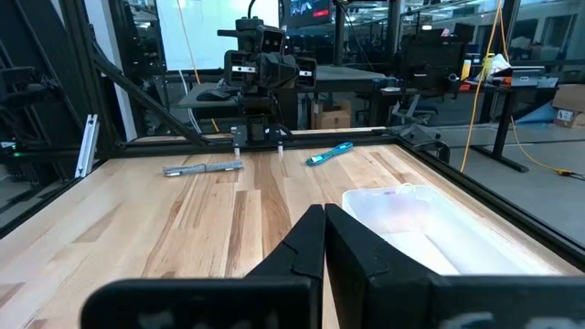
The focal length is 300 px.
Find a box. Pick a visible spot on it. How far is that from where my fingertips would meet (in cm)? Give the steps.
Where the fingertips would meet: at (326, 214), depth ≈ 10.9 cm
Box: at (569, 97), depth ≈ 358.1 cm
Ahead = object depth − fingertip depth = 358.1 − 10.9 = 347.2 cm
Right of the fingertips ≈ 333.1 cm
Down from the fingertips ≈ -84.1 cm
Straight-line distance = √(ahead² + right² + down²) = √(347.2² + 333.1² + (-84.1)²) = 488.4 cm
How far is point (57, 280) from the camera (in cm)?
33.2
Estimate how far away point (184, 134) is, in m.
0.71
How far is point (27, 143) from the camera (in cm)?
71.4
